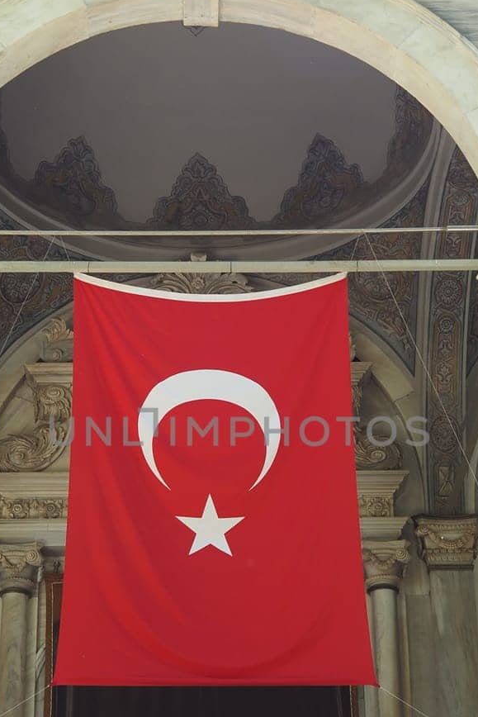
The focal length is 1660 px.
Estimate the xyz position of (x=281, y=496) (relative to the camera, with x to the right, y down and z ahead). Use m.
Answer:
(0.24, 0.76, 9.23)

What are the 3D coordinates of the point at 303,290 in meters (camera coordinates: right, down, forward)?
(0.38, -0.40, 9.81)

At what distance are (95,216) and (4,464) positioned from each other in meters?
2.45

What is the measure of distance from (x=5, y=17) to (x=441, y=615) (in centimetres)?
612

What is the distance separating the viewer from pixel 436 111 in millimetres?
10505

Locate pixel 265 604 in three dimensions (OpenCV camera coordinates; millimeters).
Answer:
(142, 1319, 8899)

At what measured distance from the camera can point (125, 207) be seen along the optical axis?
15074 millimetres

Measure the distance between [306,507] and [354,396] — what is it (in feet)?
17.4

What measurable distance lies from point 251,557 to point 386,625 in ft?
15.6

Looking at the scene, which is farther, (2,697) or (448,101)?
(2,697)

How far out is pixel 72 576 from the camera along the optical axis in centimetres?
886

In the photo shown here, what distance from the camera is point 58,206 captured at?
1489cm

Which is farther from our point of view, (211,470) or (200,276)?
(200,276)

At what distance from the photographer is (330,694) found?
13215mm

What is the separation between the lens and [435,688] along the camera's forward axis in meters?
13.3

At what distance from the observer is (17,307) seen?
14644mm

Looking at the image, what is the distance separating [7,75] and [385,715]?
5.90m

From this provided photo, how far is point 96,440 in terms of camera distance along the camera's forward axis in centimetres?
926

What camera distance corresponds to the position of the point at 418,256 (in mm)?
14489

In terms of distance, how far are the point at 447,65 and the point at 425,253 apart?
4.24 metres

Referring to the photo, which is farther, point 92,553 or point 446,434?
point 446,434
